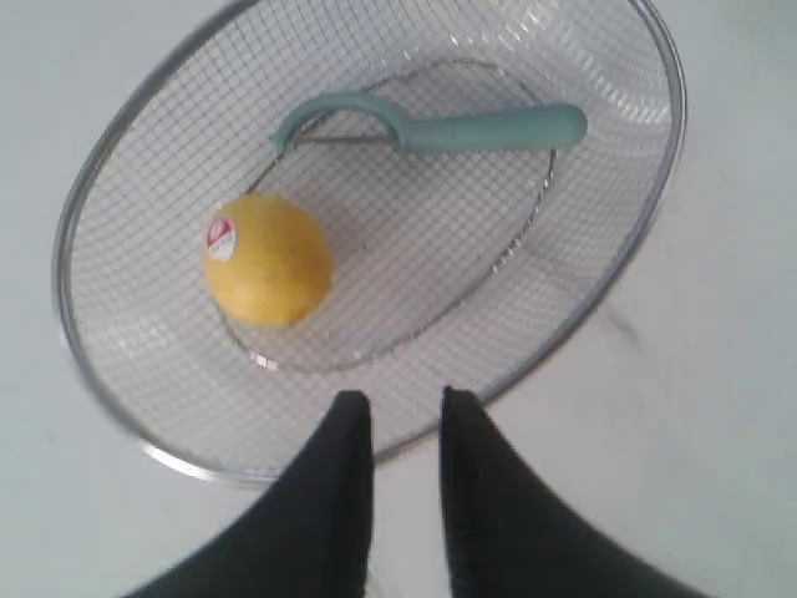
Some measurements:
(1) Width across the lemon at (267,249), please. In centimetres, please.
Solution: 5.8 centimetres
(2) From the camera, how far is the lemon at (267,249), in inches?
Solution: 10.6 inches
